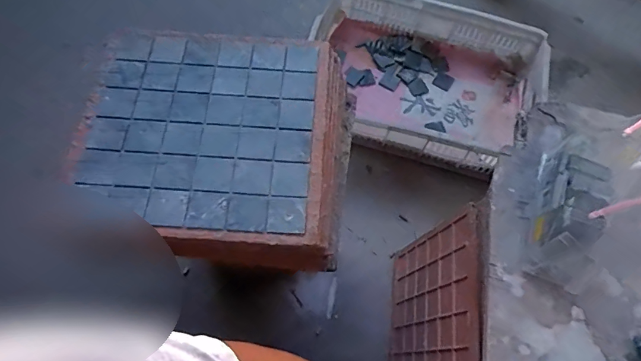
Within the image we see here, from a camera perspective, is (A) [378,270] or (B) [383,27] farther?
(B) [383,27]

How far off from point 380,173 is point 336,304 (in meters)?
0.357

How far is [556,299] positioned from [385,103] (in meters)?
0.766

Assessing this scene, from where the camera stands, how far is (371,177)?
1.103 metres

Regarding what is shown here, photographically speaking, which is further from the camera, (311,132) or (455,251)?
(455,251)

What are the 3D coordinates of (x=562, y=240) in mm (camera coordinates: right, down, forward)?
(279, 70, 492)

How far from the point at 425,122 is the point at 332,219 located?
25.41 inches

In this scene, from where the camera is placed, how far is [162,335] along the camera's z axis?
24.42 inches

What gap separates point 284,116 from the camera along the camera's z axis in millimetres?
622

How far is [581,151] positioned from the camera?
54.6cm

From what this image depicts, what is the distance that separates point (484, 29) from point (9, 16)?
1381mm

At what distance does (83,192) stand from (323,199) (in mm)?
310

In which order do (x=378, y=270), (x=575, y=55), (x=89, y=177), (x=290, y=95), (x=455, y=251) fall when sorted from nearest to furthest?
(x=89, y=177) → (x=290, y=95) → (x=455, y=251) → (x=378, y=270) → (x=575, y=55)

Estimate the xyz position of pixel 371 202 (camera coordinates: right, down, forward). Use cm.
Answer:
(13.0, 5.5, 107.6)

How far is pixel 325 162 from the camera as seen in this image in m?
0.617

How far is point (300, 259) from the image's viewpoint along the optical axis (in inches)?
23.67

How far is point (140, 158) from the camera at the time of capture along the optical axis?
0.577 meters

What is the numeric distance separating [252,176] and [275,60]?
0.640 feet

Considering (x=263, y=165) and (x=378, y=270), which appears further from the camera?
(x=378, y=270)

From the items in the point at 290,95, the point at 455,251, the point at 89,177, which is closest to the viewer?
the point at 89,177

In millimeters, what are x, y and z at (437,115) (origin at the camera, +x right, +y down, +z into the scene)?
(322, -180, 1178)

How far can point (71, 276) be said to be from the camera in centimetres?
56.9

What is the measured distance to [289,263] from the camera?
0.615 meters
